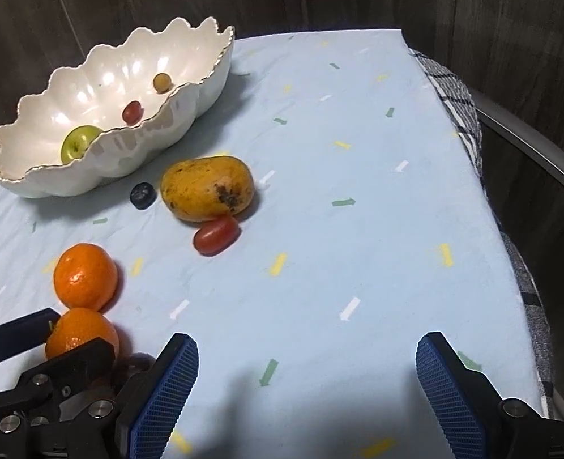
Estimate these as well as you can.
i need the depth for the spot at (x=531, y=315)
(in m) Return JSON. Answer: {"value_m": 0.144}
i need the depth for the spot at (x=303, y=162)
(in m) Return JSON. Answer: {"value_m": 0.250}
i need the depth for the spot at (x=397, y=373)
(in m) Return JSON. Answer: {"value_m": 0.145}
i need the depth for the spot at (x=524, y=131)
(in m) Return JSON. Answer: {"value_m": 0.321}
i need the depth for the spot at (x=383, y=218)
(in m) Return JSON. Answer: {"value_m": 0.203}
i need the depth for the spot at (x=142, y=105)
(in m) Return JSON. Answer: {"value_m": 0.356}
